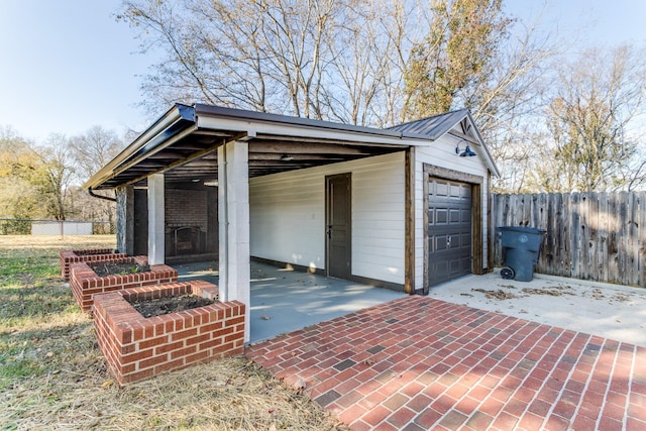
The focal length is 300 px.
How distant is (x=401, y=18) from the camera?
11641 mm

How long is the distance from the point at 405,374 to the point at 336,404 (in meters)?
0.70

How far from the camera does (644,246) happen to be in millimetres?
5406

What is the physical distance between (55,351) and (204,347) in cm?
149

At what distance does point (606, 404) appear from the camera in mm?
2139

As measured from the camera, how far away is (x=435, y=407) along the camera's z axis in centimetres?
208

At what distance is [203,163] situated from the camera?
457cm

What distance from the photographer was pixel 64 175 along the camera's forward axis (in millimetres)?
20188

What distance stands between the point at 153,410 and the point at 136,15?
462 inches

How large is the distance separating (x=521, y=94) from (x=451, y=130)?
8.02m

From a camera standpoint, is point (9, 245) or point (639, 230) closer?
point (639, 230)

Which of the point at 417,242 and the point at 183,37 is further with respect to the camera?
the point at 183,37

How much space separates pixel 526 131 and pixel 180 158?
42.7 feet

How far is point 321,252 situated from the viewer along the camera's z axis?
658 centimetres

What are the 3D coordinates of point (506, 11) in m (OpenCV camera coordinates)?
(6.52, -7.25, 10.80)

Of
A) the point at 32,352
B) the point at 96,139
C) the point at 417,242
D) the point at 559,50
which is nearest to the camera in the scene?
the point at 32,352

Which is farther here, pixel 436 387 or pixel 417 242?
pixel 417 242

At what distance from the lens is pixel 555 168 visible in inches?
479

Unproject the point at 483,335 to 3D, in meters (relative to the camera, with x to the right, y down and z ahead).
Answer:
(1.77, 1.32, 3.33)

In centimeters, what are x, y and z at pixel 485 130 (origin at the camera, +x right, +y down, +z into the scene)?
(635, -332, 1190)

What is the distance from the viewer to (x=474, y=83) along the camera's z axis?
11.3m

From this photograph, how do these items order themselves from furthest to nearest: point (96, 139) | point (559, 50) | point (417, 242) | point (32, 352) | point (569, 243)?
1. point (96, 139)
2. point (559, 50)
3. point (569, 243)
4. point (417, 242)
5. point (32, 352)

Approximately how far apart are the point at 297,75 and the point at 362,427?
12.3 meters
